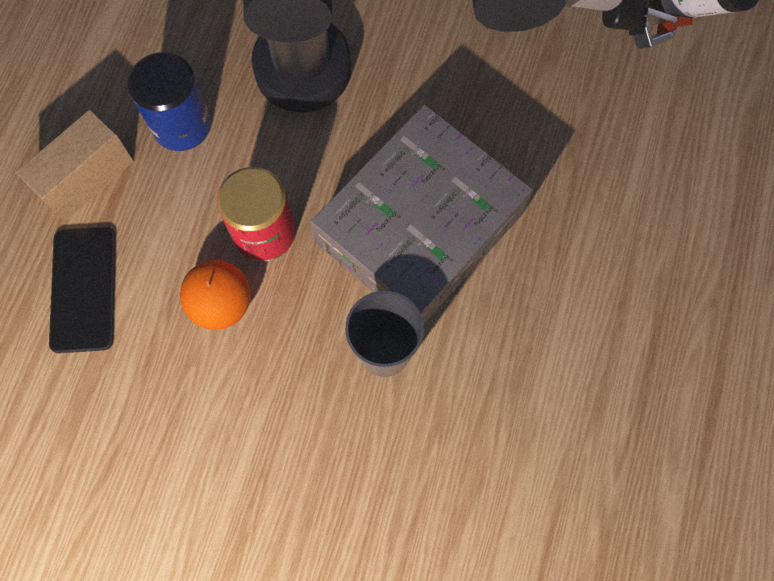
[request] Range to the cup near 384,332? No need to be exact. Answer in a sentence.
[reply] Along the camera's viewing axis, the cup near 384,332 is 40 inches out.
[request] What is the distance between the camera and the box near 421,212? No need to be exact. Answer in a sentence.
[reply] The camera sees the box near 421,212 at a depth of 39 inches.
[request] i need the depth for the phone near 82,290
No need to be exact. Answer in a sentence.
[reply] Along the camera's viewing axis, the phone near 82,290 is 41 inches out.
[request] Find the depth of the spot at 531,67. No need to be exact. Answer in a sentence.
[reply] The image puts the spot at 531,67 at a depth of 44 inches.
[request] Compute the depth of the spot at 128,105 in camera coordinates. No need to be exact. Answer in a sentence.
[reply] The scene depth at the spot at 128,105 is 44 inches.
[request] How much distance separates the camera from the spot at 540,164? No need to be exact. Answer in a sentence.
[reply] From the viewpoint of this photo, the spot at 540,164 is 43 inches away.
